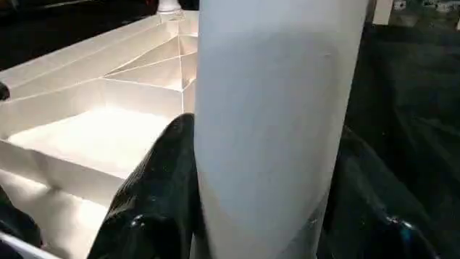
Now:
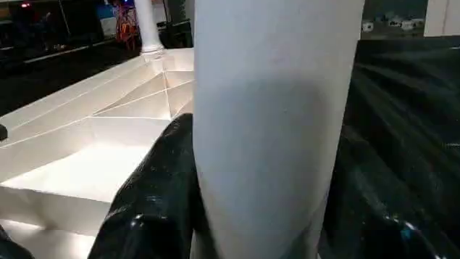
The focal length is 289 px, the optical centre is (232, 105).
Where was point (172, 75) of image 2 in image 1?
[187, 41]
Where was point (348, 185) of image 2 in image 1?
on the gripper
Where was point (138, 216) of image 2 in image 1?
on the gripper
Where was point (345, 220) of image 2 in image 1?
on the gripper
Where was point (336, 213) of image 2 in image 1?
on the gripper
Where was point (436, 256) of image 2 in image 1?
on the gripper
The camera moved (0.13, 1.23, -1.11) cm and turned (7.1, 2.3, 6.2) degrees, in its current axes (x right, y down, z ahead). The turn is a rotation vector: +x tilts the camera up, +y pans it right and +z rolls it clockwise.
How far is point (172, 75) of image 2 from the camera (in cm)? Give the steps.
In image 1: (187, 41)
Lens distortion: small
Corrected for the turn = (187, 41) rotated by (-7.1, -2.3, -6.2) degrees = (171, 83)
Shift in y = 83 - 75 = 8 px, too small to triangulate
Depth ~ 52.5 cm
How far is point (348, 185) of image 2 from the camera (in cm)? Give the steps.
In image 1: it moves with the camera, so can't triangulate
Depth ~ 6.1 cm
